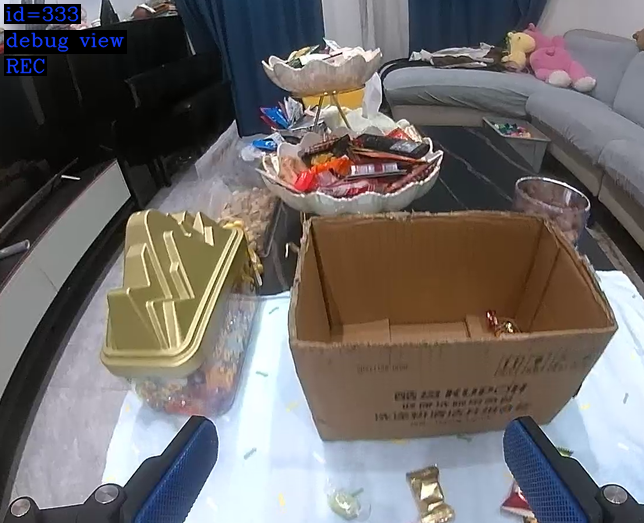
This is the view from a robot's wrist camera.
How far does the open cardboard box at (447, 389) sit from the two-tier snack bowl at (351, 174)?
339 mm

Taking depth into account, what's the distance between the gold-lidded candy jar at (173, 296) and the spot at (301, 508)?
225 mm

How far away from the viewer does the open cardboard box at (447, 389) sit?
232 mm

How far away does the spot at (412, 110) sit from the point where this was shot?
1733 mm

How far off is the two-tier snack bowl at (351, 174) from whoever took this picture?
491 mm

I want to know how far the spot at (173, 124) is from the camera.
1783 mm

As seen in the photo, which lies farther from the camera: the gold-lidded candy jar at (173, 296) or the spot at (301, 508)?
the gold-lidded candy jar at (173, 296)

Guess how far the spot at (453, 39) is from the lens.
2100 mm

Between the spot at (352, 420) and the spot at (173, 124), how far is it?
1963 mm

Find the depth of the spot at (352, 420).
272 mm

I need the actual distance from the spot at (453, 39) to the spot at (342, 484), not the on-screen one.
2730 mm

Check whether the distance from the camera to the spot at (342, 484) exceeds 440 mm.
no

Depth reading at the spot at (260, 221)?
608 mm

